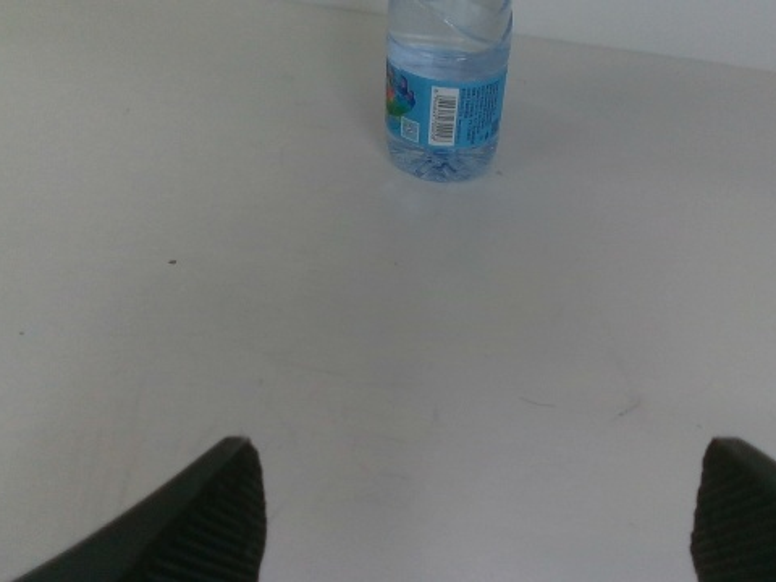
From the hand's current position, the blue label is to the left.
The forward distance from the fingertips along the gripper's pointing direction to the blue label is 279 millimeters.
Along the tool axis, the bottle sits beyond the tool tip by 280 millimeters.
